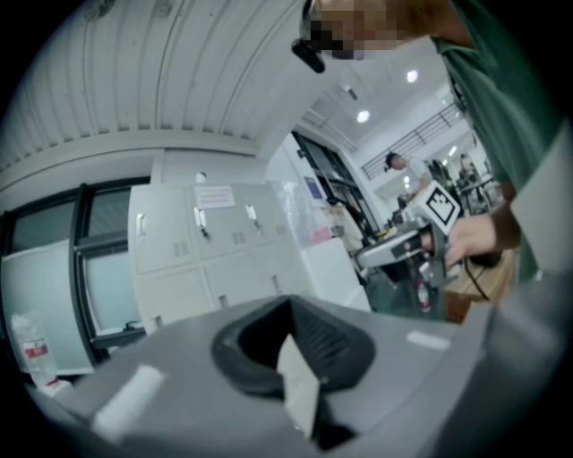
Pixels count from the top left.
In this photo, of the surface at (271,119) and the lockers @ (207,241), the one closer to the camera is the lockers @ (207,241).
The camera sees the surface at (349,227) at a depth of 176 cm.
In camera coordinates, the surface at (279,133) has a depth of 148 cm.
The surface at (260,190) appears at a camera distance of 94 cm.
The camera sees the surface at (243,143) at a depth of 157 cm.
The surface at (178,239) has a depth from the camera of 52 cm.
